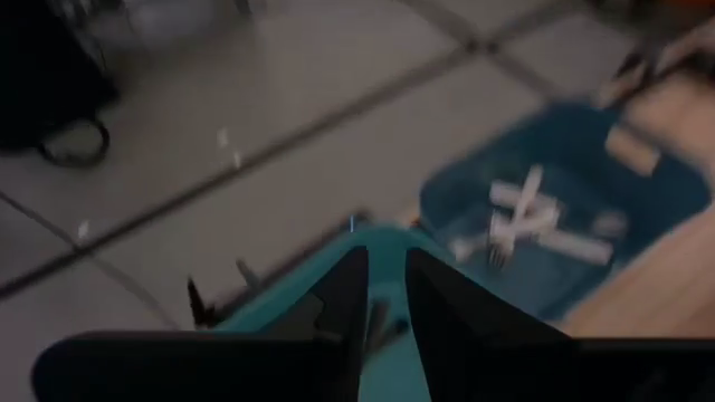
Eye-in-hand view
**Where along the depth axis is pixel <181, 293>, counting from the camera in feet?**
About 4.4 feet

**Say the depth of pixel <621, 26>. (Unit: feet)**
About 6.4 feet

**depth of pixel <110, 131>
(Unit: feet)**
About 6.1 feet

